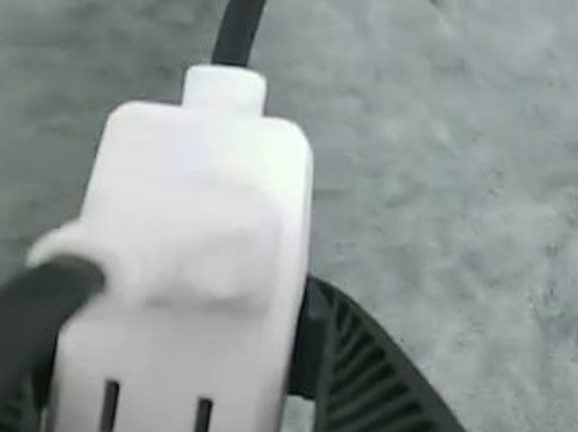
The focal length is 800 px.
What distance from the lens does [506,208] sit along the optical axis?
205mm

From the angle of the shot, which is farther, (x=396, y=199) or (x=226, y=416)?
(x=396, y=199)

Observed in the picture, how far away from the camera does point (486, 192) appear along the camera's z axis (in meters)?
0.20

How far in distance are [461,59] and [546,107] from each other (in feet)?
0.08

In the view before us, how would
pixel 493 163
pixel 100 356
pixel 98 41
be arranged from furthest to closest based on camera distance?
pixel 493 163, pixel 98 41, pixel 100 356

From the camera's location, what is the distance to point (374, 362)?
0.11 meters

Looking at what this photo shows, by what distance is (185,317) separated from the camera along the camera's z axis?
0.11m

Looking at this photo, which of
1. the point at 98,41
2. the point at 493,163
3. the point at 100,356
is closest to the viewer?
the point at 100,356

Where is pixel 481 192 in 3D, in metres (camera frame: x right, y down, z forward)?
(0.048, -0.006, 0.204)

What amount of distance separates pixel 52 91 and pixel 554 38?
132 mm

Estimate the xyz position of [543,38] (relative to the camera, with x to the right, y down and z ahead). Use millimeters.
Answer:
(67, -47, 217)

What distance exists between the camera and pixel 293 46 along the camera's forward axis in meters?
0.20

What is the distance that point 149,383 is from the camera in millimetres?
106

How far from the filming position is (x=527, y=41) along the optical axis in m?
0.21

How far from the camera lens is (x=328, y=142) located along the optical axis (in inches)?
7.72

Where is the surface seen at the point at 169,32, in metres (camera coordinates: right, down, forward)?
(-0.029, -0.045, 0.190)

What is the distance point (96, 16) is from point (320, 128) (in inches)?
2.38

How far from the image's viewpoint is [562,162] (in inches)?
8.33

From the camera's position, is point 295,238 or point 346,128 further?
point 346,128

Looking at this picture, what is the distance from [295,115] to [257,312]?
0.10 m

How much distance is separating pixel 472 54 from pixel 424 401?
0.13 m

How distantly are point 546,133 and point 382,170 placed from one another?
1.83 inches

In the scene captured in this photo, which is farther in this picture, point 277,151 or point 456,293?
point 456,293
